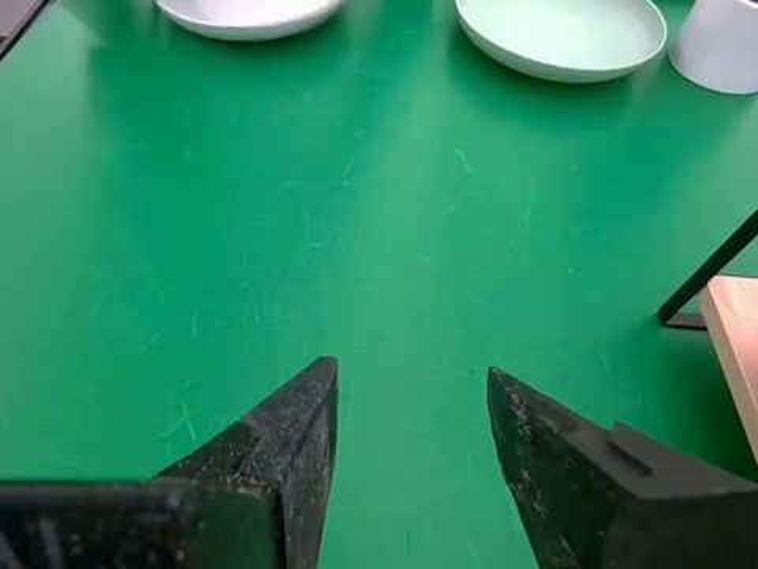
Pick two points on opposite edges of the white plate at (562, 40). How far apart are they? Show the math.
Physical span ≈ 17.4 cm
Edges: (474, 41), (664, 41)
Span in pixels = 664 − 474 = 190 px
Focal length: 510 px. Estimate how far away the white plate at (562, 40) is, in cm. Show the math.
Depth = focal length × physical span / span in pixels = 510 × 17.4 / 190 = 46.7 cm
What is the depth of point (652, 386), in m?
0.294
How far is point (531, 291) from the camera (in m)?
0.327
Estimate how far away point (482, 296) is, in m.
0.322
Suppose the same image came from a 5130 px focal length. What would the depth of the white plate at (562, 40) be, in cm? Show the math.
Depth = focal length × physical span / span in pixels = 5130 × 17.4 / 190 = 469.8 cm
